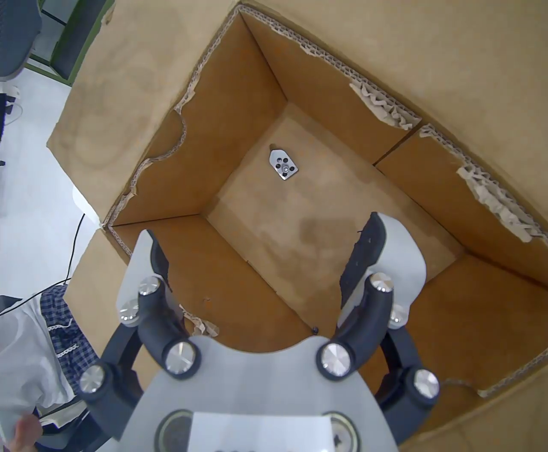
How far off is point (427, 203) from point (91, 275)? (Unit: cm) Looks like 36.1 cm.
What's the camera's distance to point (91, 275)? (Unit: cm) Around 20.4 cm.
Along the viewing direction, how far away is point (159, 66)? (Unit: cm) Roughly 15.6 cm from the viewpoint.
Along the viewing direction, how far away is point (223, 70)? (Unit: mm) Estimated at 166 mm.
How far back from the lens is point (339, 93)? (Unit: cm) It's roughly 14.3 cm from the lens.
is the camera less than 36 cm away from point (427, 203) yep
